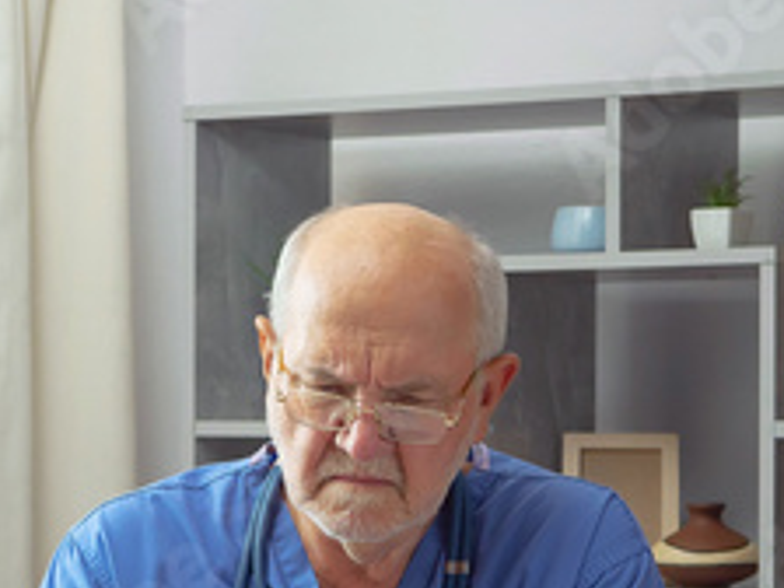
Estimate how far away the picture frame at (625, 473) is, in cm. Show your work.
Opposite edges: (561, 468), (679, 468)
Real size ≈ 17.4 cm
Size in pixels = 679 - 561 = 118 px
Focal length ≈ 2220 px
Distance = focal length * real size / size in pixels = 2220 * 17.4 / 118 = 327.4 cm
